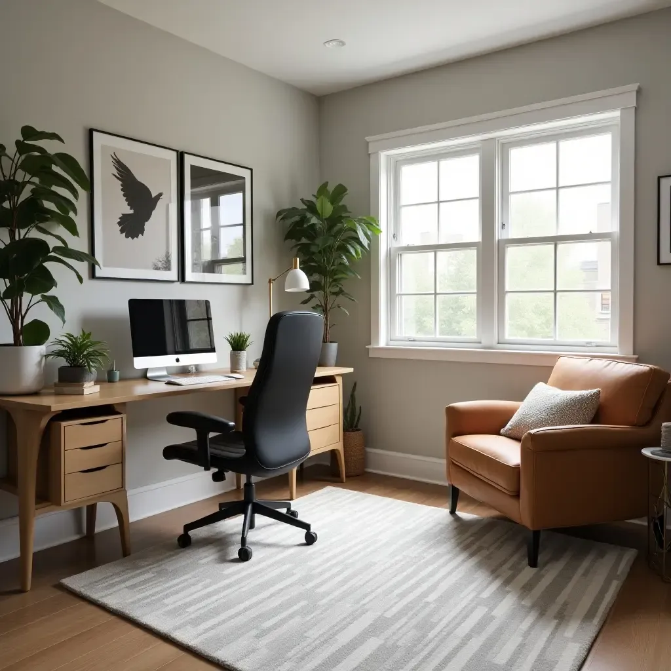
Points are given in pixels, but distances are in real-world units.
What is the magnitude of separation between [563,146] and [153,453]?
3033 mm

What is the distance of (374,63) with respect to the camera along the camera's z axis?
13.3 feet

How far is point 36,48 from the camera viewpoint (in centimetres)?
295

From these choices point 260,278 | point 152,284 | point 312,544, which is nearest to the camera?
point 312,544

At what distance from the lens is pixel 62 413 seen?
269cm

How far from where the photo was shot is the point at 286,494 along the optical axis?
3.81 m

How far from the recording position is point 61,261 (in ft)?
8.72

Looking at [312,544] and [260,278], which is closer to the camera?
[312,544]

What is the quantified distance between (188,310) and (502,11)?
237cm

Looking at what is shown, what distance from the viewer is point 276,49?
3.82 meters

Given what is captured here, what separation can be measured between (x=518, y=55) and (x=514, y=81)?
15 centimetres

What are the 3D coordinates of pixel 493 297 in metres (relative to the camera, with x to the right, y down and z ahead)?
(1.01, -0.24, 3.96)

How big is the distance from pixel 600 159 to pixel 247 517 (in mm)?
2822

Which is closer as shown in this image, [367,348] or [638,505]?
[638,505]

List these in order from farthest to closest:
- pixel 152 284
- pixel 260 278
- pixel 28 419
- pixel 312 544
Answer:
pixel 260 278 → pixel 152 284 → pixel 312 544 → pixel 28 419

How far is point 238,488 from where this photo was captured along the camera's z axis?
4016 mm

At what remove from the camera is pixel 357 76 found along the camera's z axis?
169 inches

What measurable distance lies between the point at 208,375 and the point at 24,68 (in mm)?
1740

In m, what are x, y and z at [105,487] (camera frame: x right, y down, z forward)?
(-1.01, 0.67, 2.72)

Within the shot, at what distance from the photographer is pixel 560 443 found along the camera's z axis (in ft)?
8.73

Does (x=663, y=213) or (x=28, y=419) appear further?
(x=663, y=213)

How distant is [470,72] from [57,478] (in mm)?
3351

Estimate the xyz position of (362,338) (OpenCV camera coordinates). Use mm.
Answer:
(194, 22, 4523)
